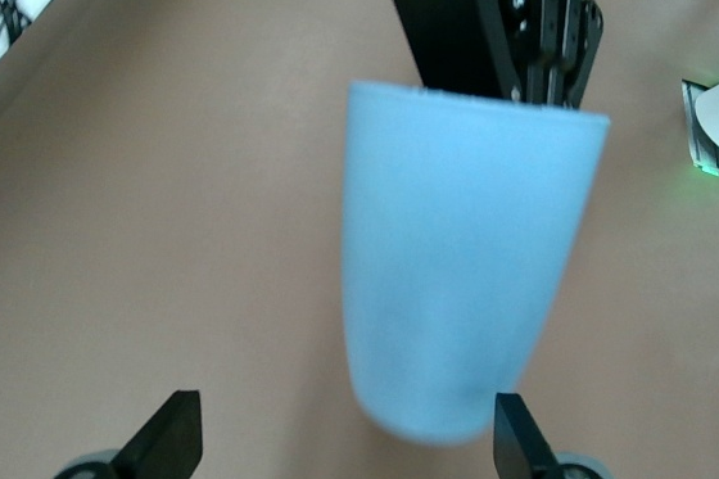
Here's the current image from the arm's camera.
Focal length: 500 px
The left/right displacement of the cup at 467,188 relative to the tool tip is 3.6cm to the right.
